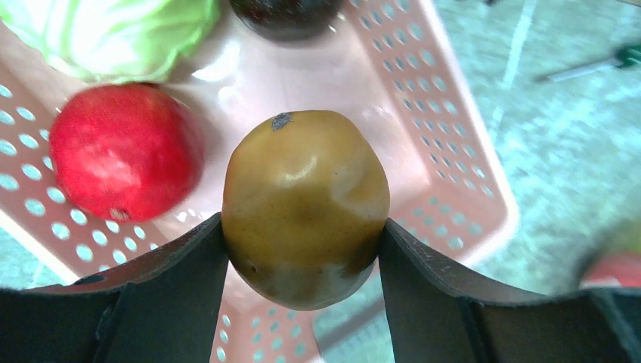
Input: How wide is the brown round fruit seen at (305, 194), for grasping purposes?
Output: 0.062 m
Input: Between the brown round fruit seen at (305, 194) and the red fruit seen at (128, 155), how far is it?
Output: 0.095 m
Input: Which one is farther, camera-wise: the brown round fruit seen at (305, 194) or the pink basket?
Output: the pink basket
